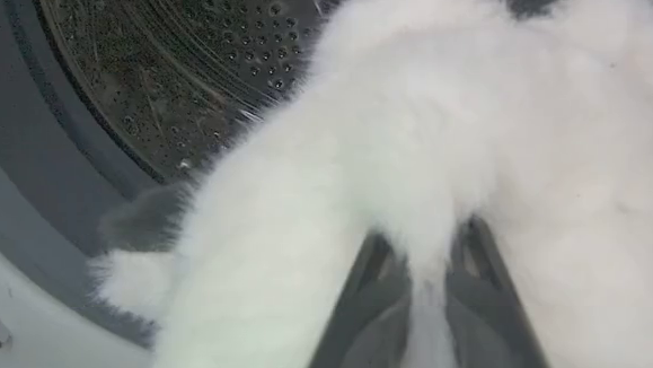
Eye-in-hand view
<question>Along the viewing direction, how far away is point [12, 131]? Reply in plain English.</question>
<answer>About 22.5 cm from the camera.</answer>
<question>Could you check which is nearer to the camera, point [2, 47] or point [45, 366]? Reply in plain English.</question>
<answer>It looks like point [2, 47] is nearer.</answer>
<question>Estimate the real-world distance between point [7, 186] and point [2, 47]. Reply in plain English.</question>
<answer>About 5.2 cm apart.</answer>
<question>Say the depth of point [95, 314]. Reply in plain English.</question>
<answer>About 26.1 cm from the camera.</answer>
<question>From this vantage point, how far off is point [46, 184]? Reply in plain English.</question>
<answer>About 23.5 cm.</answer>
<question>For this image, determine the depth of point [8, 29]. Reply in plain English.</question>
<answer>Somewhere near 23.1 cm.</answer>
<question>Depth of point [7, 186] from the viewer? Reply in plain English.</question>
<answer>Point [7, 186] sits about 22.0 cm away.</answer>
